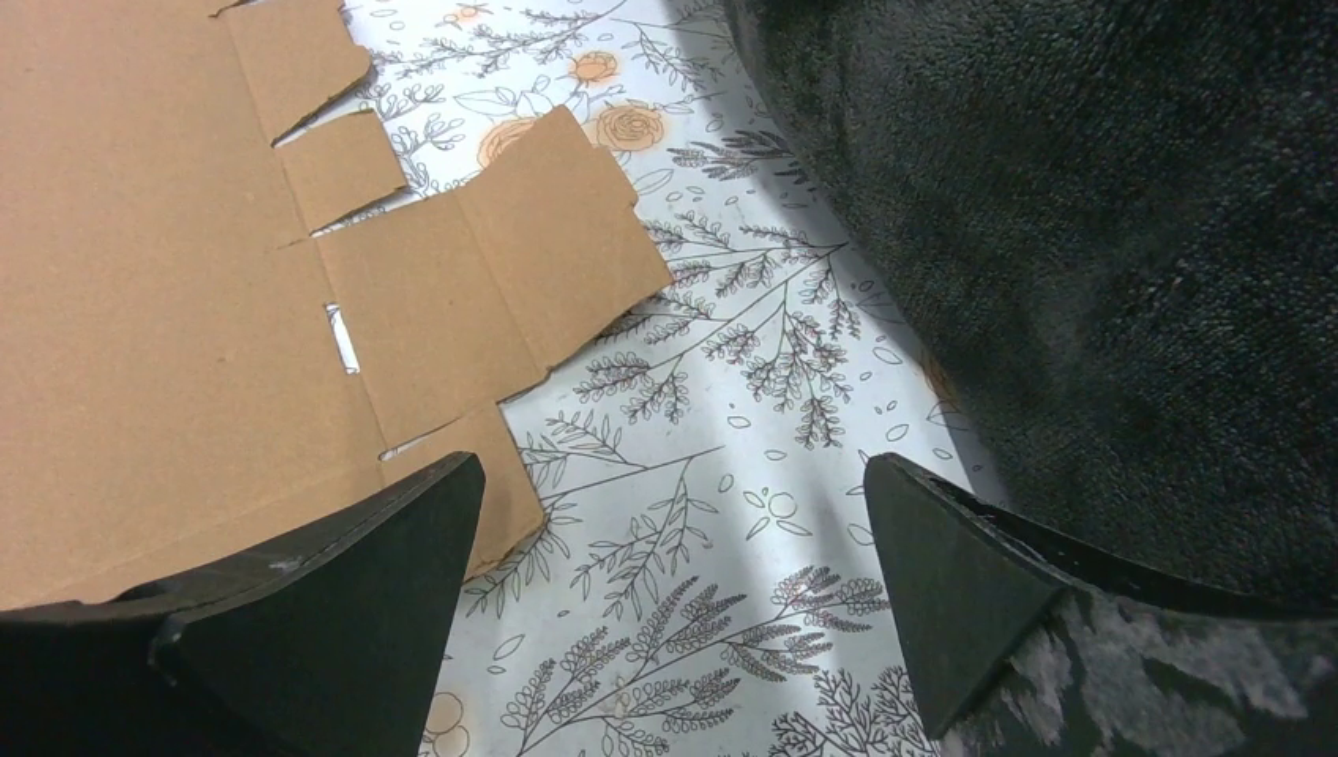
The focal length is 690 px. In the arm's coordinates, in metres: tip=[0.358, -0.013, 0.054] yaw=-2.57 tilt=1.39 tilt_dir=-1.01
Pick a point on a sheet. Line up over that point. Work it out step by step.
Sheet: pixel (676, 631)
Going straight down, the gripper lands at: (665, 539)
Gap right in the picture ≈ 0.003 m
Gap up in the picture ≈ -0.025 m
Picture right, in the arm's axes = (cos(yaw), sin(yaw)) = (cos(-2.57), sin(-2.57)) = (-0.841, -0.541)
Picture up, in the arm's axes = (-sin(yaw), cos(yaw)) = (0.541, -0.841)
Move = gap right * picture right + gap up * picture up = 0.003 * (-0.841, -0.541) + (-0.025) * (0.541, -0.841) = (-0.016, 0.019) m
Target = tip + move = (0.358, -0.013) + (-0.016, 0.019) = (0.342, 0.006) m
Distance to move = sqrt((-0.016)^2 + 0.019^2) = 0.025 m
Lined up to begin with (within 0.02 m)? 0.025 >= 0.02, so no
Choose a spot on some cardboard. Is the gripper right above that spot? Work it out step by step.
Cardboard: pixel (198, 432)
Going straight down, the gripper lands at: (665, 539)
Gap right in the picture ≈ -0.140 m
Gap up in the picture ≈ 0.030 m
Picture right, in the arm's axes = (cos(yaw), sin(yaw)) = (cos(-2.57), sin(-2.57)) = (-0.841, -0.541)
Picture up, in the arm's axes = (-sin(yaw), cos(yaw)) = (0.541, -0.841)
Move = gap right * picture right + gap up * picture up = -0.140 * (-0.841, -0.541) + 0.030 * (0.541, -0.841) = (0.134, 0.051) m
Target = tip + move = (0.358, -0.013) + (0.134, 0.051) = (0.492, 0.038) m
Distance to move = sqrt(0.134^2 + 0.051^2) = 0.143 m
Lined up (within 0.02 m)? 0.143 >= 0.02, so no
